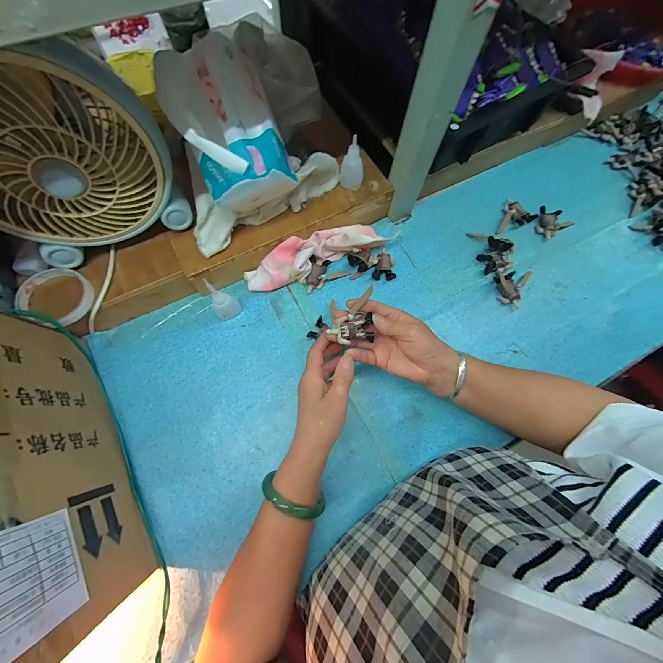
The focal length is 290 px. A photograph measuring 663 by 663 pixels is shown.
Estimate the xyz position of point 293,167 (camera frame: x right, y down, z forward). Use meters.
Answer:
(-0.053, -0.228, 0.395)

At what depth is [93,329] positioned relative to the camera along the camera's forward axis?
418 mm

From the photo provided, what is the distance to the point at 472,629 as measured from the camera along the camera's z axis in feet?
0.560

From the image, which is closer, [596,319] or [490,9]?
[490,9]

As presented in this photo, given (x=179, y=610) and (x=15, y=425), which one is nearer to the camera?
(x=15, y=425)

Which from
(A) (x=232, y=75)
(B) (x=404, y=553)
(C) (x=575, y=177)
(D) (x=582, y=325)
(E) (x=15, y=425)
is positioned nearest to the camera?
(B) (x=404, y=553)

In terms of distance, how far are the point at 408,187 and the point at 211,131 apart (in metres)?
0.290

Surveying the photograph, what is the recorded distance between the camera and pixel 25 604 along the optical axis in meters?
0.202

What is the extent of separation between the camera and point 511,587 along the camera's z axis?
17.4cm

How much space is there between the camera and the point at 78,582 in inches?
9.64

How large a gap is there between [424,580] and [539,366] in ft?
1.252

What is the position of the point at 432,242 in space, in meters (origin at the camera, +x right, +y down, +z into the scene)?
(0.180, -0.158, 0.508)

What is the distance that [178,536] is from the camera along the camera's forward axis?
35.5cm

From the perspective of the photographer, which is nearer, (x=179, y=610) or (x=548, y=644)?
(x=548, y=644)

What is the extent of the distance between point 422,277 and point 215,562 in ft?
1.632

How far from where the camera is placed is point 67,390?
0.337 meters

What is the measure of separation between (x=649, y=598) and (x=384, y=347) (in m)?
0.273

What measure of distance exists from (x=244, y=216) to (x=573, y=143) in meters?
0.712

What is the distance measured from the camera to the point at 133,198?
0.350m

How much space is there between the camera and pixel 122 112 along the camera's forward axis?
0.281 m

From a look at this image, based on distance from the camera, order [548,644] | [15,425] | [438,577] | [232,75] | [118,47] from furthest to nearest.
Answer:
[118,47]
[232,75]
[15,425]
[438,577]
[548,644]

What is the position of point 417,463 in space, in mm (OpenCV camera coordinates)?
(119, 182, 395)

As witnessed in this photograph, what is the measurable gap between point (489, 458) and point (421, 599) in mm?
137
